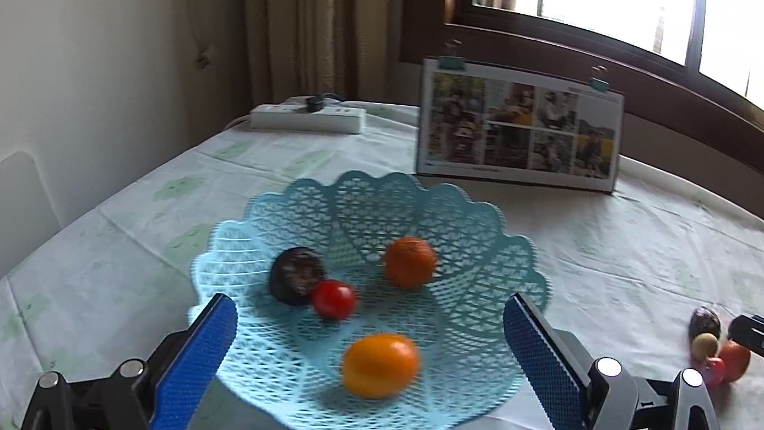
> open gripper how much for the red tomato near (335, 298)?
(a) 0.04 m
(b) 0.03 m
(b)
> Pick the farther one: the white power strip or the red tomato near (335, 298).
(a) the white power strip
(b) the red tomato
(a)
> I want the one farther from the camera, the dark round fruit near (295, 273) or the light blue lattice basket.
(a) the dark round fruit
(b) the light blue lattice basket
(a)
